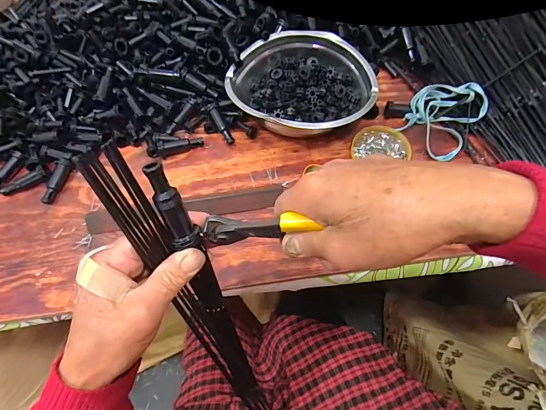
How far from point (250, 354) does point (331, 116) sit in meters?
0.449

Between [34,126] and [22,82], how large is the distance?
6.6 centimetres

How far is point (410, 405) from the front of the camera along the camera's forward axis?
0.460m

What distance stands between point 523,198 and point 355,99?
0.399 m

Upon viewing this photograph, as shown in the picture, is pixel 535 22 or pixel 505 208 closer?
pixel 505 208

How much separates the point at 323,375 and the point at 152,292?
1.232 ft

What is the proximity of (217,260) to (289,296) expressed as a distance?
0.332 m

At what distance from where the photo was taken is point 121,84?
526 mm

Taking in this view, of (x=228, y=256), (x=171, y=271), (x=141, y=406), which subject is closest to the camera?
(x=171, y=271)

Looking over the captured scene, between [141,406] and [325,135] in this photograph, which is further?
[141,406]

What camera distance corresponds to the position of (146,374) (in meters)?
1.056

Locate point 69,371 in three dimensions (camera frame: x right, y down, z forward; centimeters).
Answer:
(-13.5, 11.0, 22.1)

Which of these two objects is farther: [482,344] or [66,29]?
[482,344]

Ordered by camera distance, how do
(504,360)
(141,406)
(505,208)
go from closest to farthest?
(505,208)
(504,360)
(141,406)

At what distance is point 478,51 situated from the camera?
531 millimetres

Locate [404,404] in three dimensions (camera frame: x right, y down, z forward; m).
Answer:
(0.185, 0.280, 0.461)

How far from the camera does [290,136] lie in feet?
1.677

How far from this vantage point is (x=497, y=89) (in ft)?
1.630

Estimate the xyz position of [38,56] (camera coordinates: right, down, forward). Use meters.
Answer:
(-0.359, -0.228, 0.509)

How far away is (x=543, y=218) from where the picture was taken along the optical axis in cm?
13.5

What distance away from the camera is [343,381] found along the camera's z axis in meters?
0.486

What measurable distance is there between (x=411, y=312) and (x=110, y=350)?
90.0 cm

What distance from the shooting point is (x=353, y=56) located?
497 mm
